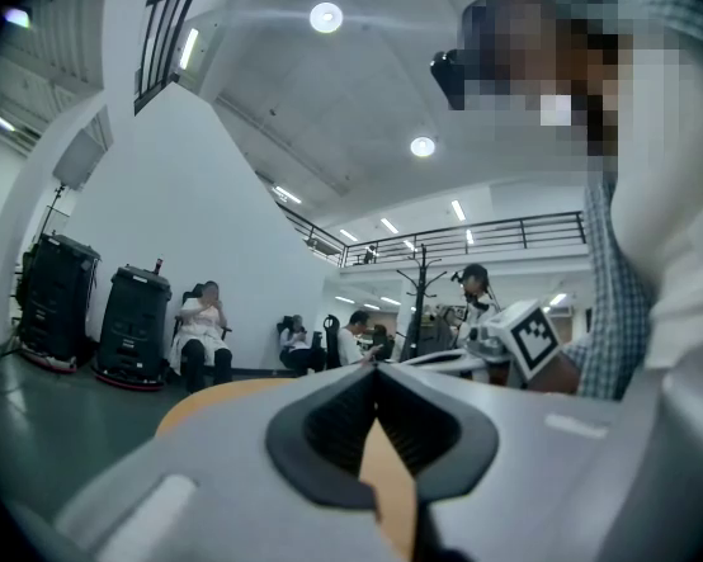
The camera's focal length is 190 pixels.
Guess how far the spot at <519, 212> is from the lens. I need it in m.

roughly 3.031 metres

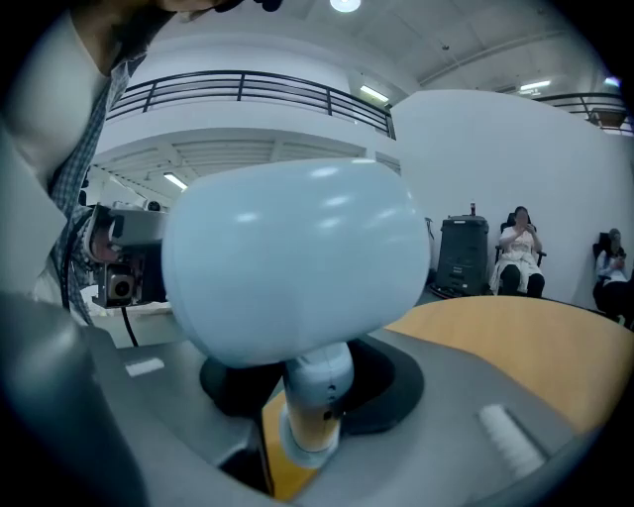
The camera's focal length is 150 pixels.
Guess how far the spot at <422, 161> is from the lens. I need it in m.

roughly 1.997 metres

